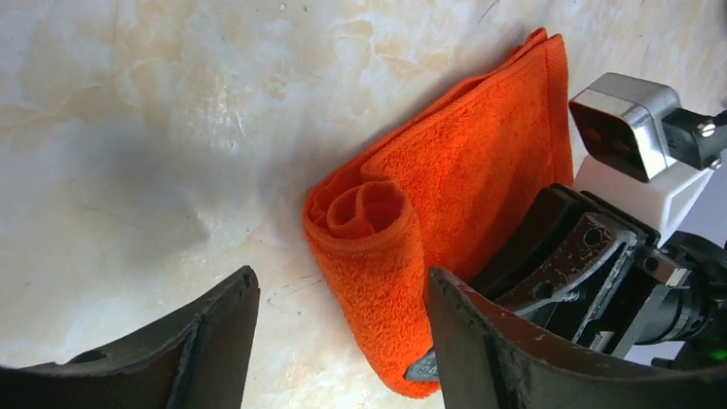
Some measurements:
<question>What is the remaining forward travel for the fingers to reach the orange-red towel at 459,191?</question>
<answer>0.078 meters</answer>
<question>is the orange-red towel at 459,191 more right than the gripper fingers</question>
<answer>yes</answer>
